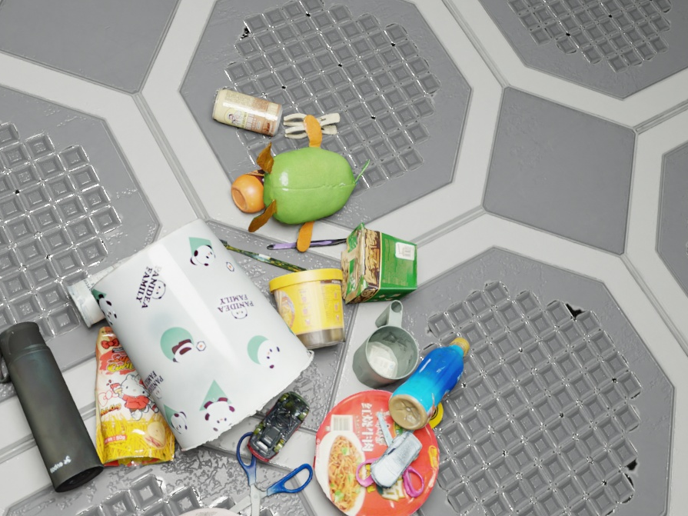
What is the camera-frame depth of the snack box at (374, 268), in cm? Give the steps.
Opposite edges: (361, 223), (361, 302)
True size across the view ~ 13.0 cm
Apparent size = 302 - 223 = 79 px
Focal length ~ 710 px
Distance = focal length * true size / apparent size = 710 * 13.0 / 79 = 116.8 cm
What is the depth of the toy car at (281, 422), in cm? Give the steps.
Opposite edges: (301, 396), (254, 455)
True size across the view ~ 11.5 cm
Apparent size = sqrt((301 - 254)**2 + (455 - 396)**2) = 75 px
Distance = focal length * true size / apparent size = 710 * 11.5 / 75 = 108.9 cm
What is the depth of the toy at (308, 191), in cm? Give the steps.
Opposite edges: (321, 141), (248, 228)
True size across the view ~ 18.8 cm
Apparent size = sqrt((321 - 248)**2 + (228 - 141)**2) = 114 px
Distance = focal length * true size / apparent size = 710 * 18.8 / 114 = 117.1 cm
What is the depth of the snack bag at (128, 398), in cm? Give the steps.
Opposite edges: (107, 325), (107, 466)
True size across the view ~ 21.0 cm
Apparent size = 466 - 325 = 141 px
Distance = focal length * true size / apparent size = 710 * 21.0 / 141 = 105.7 cm
